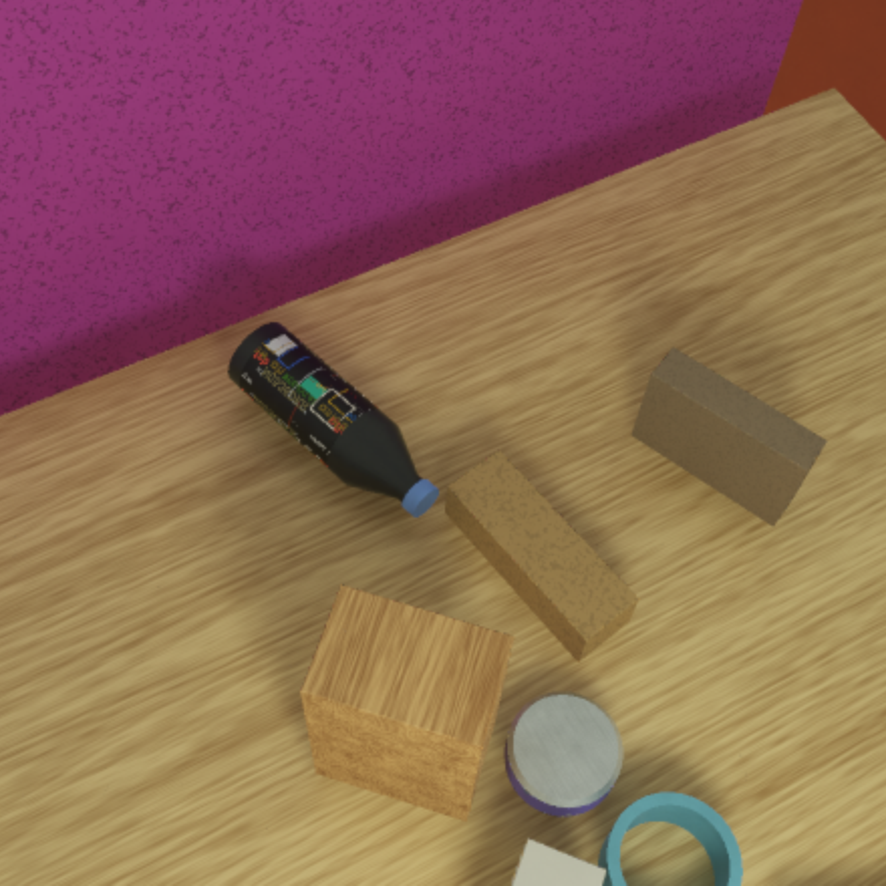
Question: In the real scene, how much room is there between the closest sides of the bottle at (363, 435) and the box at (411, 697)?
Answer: approx. 136 mm

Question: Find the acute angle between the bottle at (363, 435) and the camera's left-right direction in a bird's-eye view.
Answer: approx. 44°

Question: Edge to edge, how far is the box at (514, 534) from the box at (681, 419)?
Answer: approx. 121 mm

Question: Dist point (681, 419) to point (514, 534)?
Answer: approx. 171 mm

